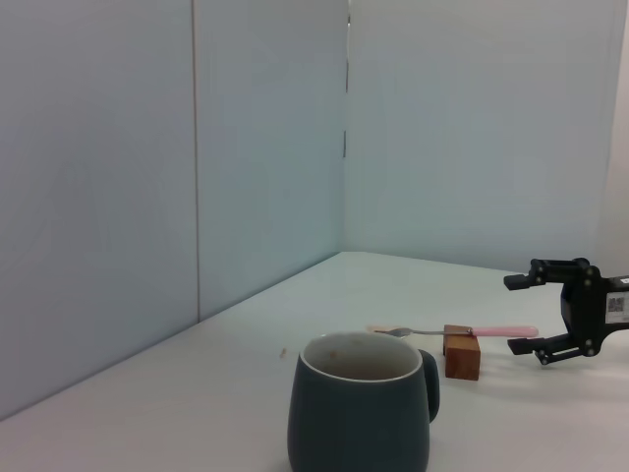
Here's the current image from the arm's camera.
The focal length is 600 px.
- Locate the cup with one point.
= (361, 410)
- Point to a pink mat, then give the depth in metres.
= Not in frame
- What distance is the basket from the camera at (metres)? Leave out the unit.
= Not in frame
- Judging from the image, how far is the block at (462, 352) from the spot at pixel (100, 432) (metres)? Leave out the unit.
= 0.313
